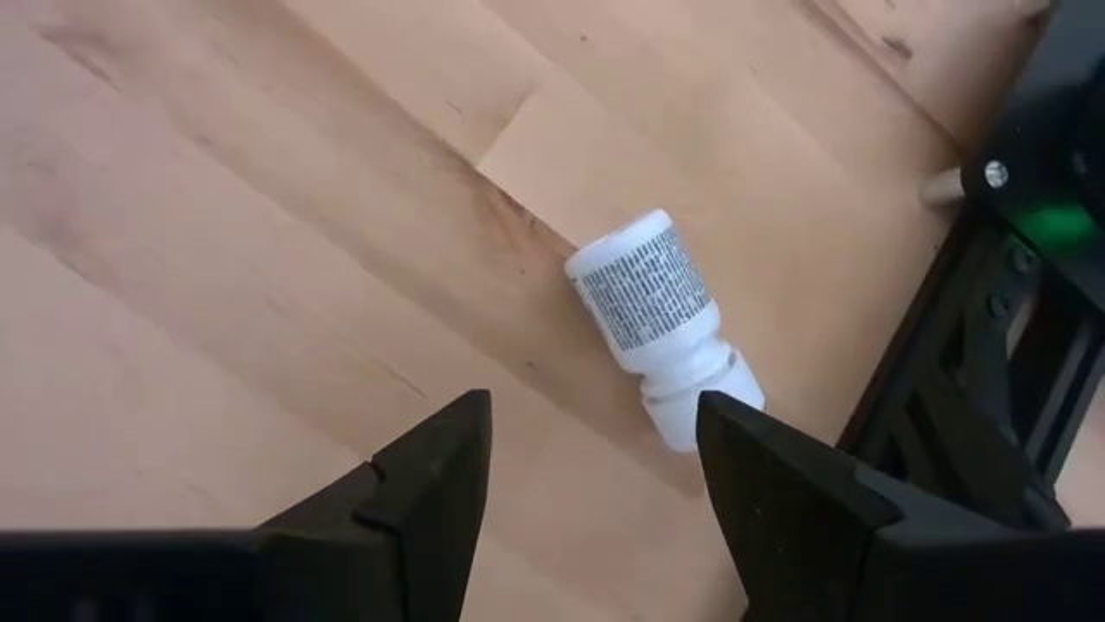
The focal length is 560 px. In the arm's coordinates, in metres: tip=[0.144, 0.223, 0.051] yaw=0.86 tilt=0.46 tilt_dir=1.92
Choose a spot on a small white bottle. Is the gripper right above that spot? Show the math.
Small white bottle: at (665, 329)
Where the gripper would land: (531, 380)
Gap right in the picture ≈ 0.033 m
Gap up in the picture ≈ 0.017 m
Picture right, in the arm's axes = (cos(yaw), sin(yaw)) = (cos(0.86), sin(0.86)) = (0.652, 0.758)
Picture up, in the arm's axes = (-sin(yaw), cos(yaw)) = (-0.758, 0.652)
Move = gap right × picture right + gap up × picture up = 0.033 × (0.652, 0.758) + 0.017 × (-0.758, 0.652) = (0.009, 0.036) m
New position = tip + move = (0.144, 0.223) + (0.009, 0.036) = (0.153, 0.259) m
Length of the move = √(0.009² + 0.036²) = 0.037 m
Lined up (within 0.02 m)? 0.037 ≥ 0.02, so no
